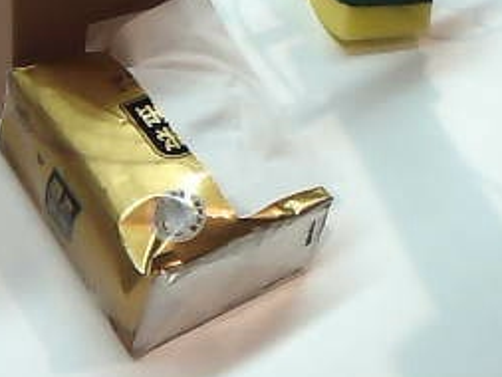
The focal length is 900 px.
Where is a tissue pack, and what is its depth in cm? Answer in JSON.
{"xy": [141, 219], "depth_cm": 38.2}
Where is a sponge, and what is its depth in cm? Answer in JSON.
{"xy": [362, 10], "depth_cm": 59.1}
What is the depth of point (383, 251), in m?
0.481
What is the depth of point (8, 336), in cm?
38.6
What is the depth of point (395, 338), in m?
0.443
